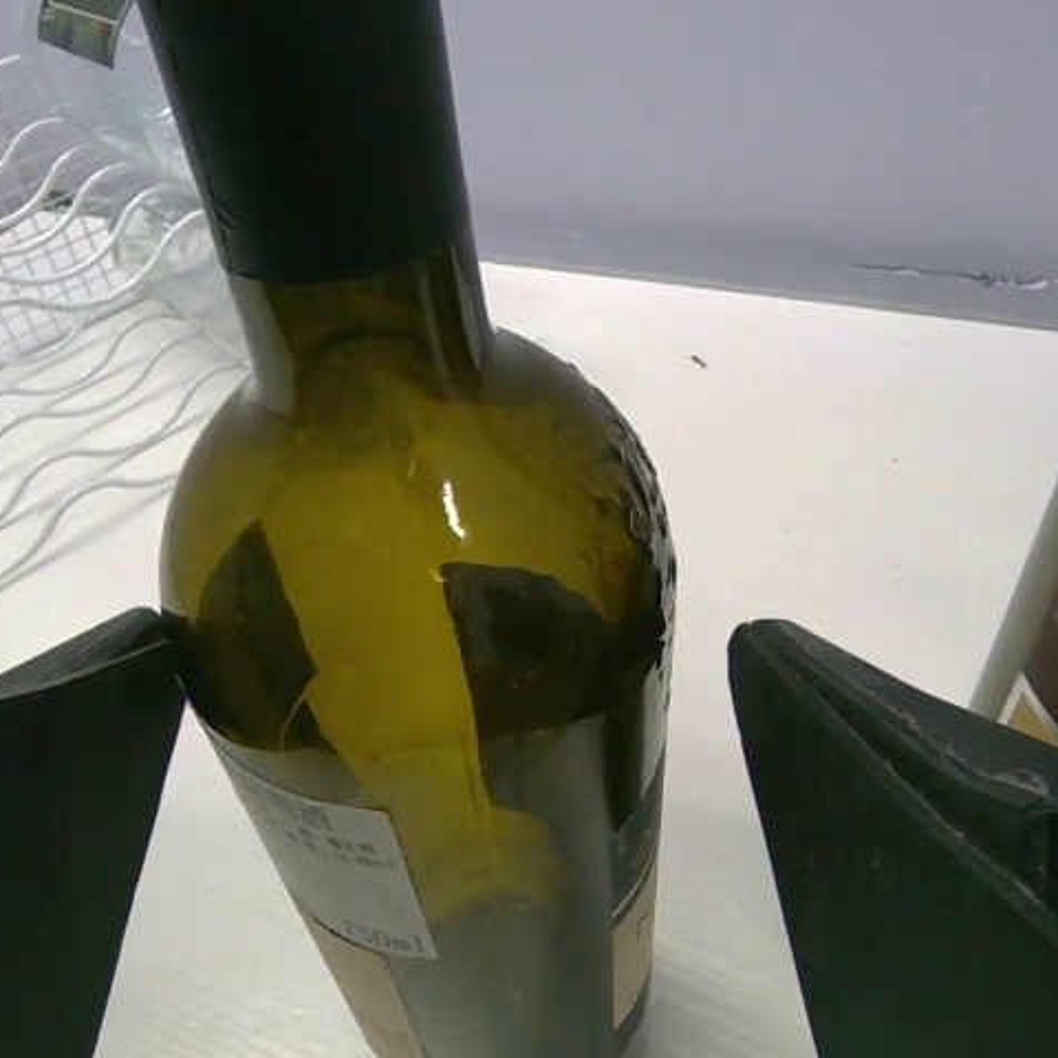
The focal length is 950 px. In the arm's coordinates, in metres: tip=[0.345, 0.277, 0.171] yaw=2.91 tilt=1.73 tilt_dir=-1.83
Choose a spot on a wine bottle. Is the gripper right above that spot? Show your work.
Wine bottle: pixel (417, 552)
Going straight down, the gripper lands at: (533, 1056)
Offset right in the picture: about 0.001 m
Offset up in the picture: about -0.020 m (measured in the arm's xy plane; from this camera angle, the point appears above the landing spot)
Picture right, in the arm's axes = (cos(yaw), sin(yaw)) = (cos(2.91), sin(2.91)) = (-0.973, 0.230)
Picture up, in the arm's axes = (-sin(yaw), cos(yaw)) = (-0.230, -0.973)
Move = offset right * picture right + offset up * picture up = 0.001 * (-0.973, 0.230) + (-0.020) * (-0.230, -0.973) = (0.004, 0.020) m
Goal = tip + move = (0.345, 0.277) + (0.004, 0.020) = (0.349, 0.297) m
Distance to move = sqrt(0.004^2 + 0.020^2) = 0.02040 m
Lined up (within 0.02 m)? 0.02040 >= 0.02, so no
